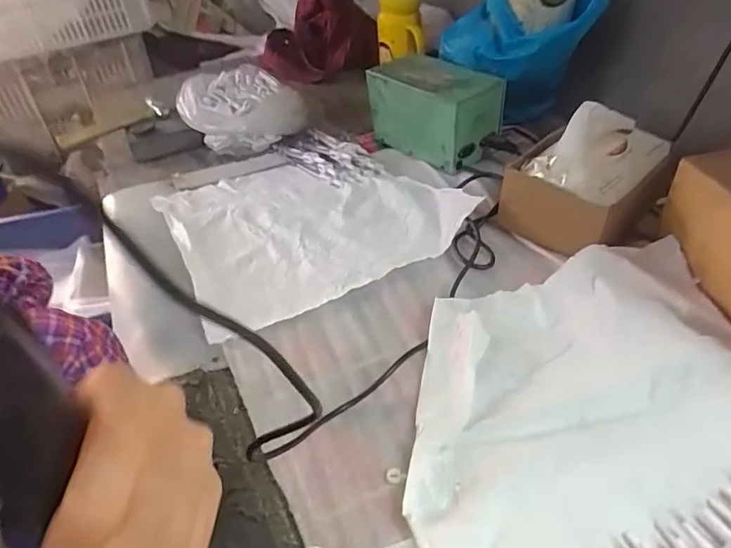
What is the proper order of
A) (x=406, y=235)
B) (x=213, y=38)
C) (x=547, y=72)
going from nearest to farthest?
1. (x=406, y=235)
2. (x=547, y=72)
3. (x=213, y=38)

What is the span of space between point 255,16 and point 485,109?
3.278 feet

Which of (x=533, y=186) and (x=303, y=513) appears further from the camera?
(x=533, y=186)

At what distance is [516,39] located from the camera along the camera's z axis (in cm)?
63.9

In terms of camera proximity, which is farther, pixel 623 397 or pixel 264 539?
pixel 623 397

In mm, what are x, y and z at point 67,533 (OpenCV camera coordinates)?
(-80, 70, 141)

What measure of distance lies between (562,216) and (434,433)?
242mm

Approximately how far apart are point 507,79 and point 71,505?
2.118ft

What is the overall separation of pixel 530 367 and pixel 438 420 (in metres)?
0.093

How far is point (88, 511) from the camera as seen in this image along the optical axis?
0.142 metres

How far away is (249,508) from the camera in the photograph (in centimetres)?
33.2

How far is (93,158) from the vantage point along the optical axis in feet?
3.822

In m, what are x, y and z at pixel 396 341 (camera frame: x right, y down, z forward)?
(0.027, 0.057, 0.445)

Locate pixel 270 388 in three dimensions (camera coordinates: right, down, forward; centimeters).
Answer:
(-7.6, 9.2, 42.2)

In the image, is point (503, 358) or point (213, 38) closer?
point (503, 358)

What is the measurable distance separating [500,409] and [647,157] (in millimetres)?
314

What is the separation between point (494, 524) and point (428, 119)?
1.495 ft

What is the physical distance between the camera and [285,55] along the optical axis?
931mm

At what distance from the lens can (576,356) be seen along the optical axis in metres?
0.419

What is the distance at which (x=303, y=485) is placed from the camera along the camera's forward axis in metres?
0.358

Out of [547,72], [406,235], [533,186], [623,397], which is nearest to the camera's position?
[623,397]

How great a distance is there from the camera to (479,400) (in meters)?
0.398

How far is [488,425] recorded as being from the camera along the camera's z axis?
0.378m
